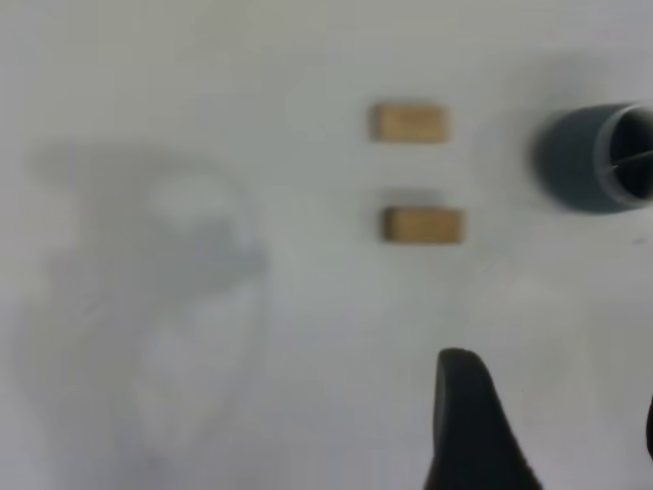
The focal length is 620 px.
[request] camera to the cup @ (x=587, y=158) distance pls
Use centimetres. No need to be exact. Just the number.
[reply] 52
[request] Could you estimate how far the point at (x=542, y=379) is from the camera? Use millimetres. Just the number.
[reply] 570
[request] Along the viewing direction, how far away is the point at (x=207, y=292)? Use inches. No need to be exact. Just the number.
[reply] 20
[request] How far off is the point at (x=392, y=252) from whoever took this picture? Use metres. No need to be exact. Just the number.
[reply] 0.54
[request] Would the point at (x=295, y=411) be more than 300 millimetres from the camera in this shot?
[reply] yes
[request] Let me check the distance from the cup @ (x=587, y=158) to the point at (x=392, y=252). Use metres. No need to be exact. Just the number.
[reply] 0.18
